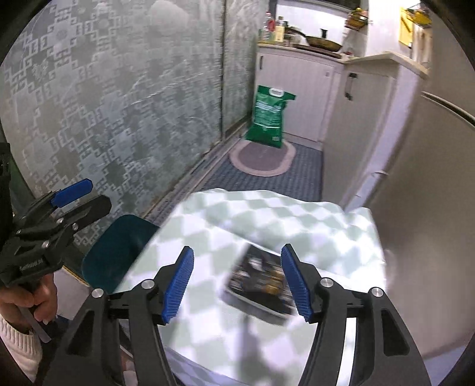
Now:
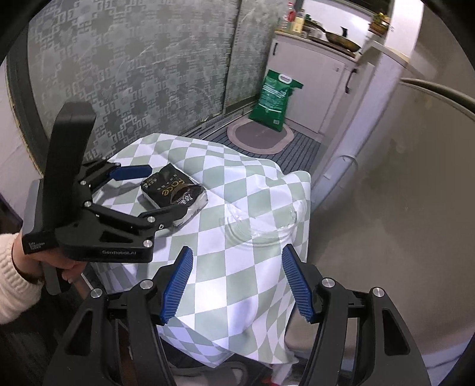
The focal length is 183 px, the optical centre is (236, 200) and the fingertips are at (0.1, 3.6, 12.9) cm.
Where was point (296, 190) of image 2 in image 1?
[372, 236]
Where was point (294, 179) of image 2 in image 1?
[364, 222]
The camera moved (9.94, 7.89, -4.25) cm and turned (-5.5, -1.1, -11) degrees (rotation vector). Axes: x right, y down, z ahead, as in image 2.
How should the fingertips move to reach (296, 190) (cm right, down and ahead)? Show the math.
Match in image 1: (372, 236)
Lens distortion: too large to triangulate
Depth ≈ 24.1 cm
Right of the camera ≈ 8.1 cm
Down from the camera ≈ -1.3 cm
Offset = (right, down, depth) - fingertips = (8.1, -1.3, 24.1) - (0.1, 3.6, 12.9) = (8.0, -4.9, 11.2) cm
Between the fingers? no
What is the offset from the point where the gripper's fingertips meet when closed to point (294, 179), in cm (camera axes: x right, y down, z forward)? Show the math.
Match in image 1: (364, 222)
Lens distortion: too large to triangulate
Depth ≈ 26.1 cm
Right of the camera ≈ 8.5 cm
Down from the camera ≈ -3.1 cm
Offset = (right, down, depth) - fingertips = (8.5, -3.1, 26.1) - (0.1, 3.6, 12.9) = (8.4, -6.7, 13.2) cm
Between the fingers? no
